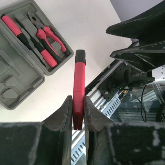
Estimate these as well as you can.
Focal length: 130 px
<question>Does the camera see the red cutter located at 79,82 at a greater distance than pixel 73,146? Answer yes or no.</question>
<answer>No</answer>
<question>Does the camera see pixel 63,123 at a greater distance than pixel 52,8? Answer yes or no.</question>
<answer>No</answer>
<question>Does the camera see pixel 163,90 at a greater distance than pixel 130,72? Answer yes or no.</question>
<answer>Yes</answer>
<question>Does the camera see pixel 43,82 at a greater distance than pixel 79,17? Answer yes or no.</question>
<answer>No</answer>
<question>Find the distance between the red cutter located at 79,82 and pixel 63,123. Use inches.</question>
<answer>3.5 inches</answer>
